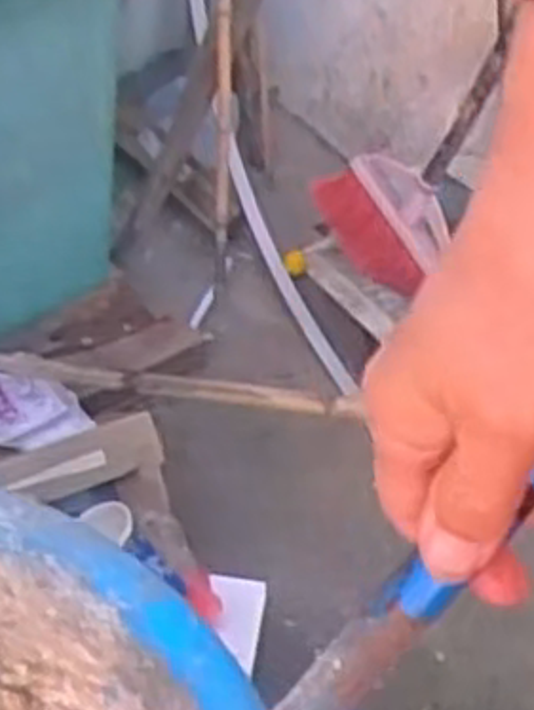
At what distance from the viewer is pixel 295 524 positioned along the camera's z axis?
1.485 metres

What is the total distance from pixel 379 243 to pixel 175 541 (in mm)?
484

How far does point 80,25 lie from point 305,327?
0.582 metres

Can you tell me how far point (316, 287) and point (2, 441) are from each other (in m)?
0.465

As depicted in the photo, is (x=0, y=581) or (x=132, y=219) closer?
(x=0, y=581)

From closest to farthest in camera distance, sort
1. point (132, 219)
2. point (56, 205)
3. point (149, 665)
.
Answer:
1. point (149, 665)
2. point (56, 205)
3. point (132, 219)

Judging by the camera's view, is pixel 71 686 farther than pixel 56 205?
No

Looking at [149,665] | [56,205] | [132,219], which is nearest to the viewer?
[149,665]

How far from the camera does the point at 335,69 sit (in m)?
1.825

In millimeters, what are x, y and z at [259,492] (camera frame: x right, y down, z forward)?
(-9, 158, 1495)

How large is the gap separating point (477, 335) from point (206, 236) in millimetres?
1446

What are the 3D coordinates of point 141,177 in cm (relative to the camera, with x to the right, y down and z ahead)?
(-17.1, -24.2, 176.7)

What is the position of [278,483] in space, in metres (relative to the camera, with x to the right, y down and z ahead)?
(0.013, 0.148, 1.503)

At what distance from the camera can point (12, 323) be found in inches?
61.50

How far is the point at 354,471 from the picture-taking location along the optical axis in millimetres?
1515

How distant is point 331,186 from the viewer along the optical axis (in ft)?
5.293

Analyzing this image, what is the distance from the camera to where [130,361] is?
1.550 meters

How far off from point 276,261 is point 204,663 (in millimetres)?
1292

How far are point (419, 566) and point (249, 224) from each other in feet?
4.425

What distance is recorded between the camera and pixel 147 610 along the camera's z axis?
464 millimetres

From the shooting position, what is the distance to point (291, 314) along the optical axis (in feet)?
5.686

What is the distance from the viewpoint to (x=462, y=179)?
157.8 cm

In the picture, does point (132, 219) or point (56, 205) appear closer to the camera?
point (56, 205)
